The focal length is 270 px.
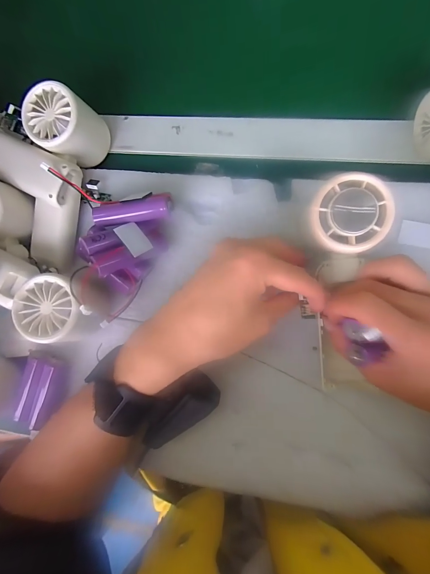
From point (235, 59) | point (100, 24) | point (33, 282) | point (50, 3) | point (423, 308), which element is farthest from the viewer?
point (235, 59)

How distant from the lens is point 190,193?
0.264m

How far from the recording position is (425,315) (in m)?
0.166

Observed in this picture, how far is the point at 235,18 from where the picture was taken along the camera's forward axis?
491 millimetres

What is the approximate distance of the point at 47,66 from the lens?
1.332 ft

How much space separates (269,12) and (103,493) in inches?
29.06

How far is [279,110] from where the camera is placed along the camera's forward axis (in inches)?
22.64

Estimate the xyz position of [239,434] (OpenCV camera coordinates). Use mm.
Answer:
(22, 131, 242)

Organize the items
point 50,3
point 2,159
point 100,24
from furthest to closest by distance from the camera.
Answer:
point 100,24 → point 50,3 → point 2,159

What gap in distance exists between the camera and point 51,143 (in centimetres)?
23.8

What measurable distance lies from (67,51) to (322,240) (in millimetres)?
501

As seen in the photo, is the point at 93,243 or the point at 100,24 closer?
the point at 93,243

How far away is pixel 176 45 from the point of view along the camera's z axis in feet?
1.635

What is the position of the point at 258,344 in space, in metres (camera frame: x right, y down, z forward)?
(0.040, 0.053, 0.247)

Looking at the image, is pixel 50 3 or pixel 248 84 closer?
pixel 50 3

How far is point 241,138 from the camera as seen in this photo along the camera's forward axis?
274mm

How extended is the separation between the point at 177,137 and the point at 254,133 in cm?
7.9

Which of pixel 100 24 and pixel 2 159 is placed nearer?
pixel 2 159

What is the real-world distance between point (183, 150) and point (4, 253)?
0.198 m

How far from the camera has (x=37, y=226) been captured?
0.860ft

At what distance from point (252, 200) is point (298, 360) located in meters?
0.152

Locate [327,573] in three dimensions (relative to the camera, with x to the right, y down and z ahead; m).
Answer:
(0.070, 0.177, 0.168)

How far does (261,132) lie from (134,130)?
0.132 meters
